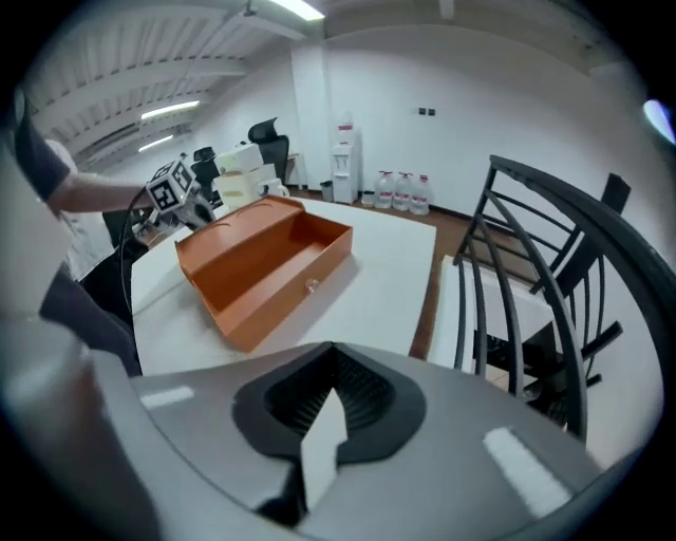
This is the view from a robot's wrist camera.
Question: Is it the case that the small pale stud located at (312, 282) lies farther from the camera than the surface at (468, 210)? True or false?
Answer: False

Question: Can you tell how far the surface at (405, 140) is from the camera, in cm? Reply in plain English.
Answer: From the lens, the surface at (405, 140) is about 161.7 cm away.

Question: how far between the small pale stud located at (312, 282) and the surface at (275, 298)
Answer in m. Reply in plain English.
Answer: The small pale stud located at (312, 282) and the surface at (275, 298) sit about 0.063 m from each other.

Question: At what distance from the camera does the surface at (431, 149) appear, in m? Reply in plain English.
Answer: The surface at (431, 149) lies at roughly 1.540 m from the camera.

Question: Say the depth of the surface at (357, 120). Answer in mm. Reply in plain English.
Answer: From where the picture was taken, the surface at (357, 120) is about 1703 mm away.

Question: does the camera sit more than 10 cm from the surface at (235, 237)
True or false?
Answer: True

